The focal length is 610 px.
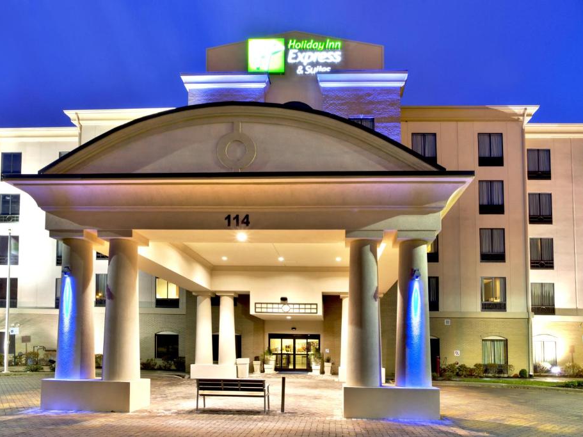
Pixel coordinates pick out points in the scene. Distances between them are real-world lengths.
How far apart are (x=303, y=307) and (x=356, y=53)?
13955mm

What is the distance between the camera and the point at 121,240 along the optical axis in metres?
18.0

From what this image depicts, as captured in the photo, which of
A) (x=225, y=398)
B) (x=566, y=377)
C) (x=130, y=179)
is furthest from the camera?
(x=566, y=377)

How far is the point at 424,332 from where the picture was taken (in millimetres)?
16948

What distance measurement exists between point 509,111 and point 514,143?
6.83 feet

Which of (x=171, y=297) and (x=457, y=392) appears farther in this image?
(x=171, y=297)

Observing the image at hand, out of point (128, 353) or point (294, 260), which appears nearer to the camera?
point (128, 353)

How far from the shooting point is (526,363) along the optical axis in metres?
37.2

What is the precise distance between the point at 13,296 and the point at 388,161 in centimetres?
3391

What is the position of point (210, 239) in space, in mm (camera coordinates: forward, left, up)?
(19124, 2517, -658)

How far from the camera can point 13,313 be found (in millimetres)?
41390

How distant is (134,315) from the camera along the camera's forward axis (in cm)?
1818

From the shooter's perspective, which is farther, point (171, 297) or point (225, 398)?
point (171, 297)

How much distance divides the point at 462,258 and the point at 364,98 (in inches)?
489

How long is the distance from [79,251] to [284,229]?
241 inches

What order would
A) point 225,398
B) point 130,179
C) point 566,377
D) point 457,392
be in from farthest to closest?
point 566,377 > point 457,392 > point 225,398 > point 130,179

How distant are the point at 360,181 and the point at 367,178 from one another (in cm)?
22

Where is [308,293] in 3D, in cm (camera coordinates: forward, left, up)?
(3093, -87, -378)

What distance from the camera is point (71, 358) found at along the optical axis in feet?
57.7

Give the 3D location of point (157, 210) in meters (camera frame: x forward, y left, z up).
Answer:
(17.66, 3.85, 0.22)

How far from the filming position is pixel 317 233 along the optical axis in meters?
17.6

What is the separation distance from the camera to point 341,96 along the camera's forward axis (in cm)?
3292

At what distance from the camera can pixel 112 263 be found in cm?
1798
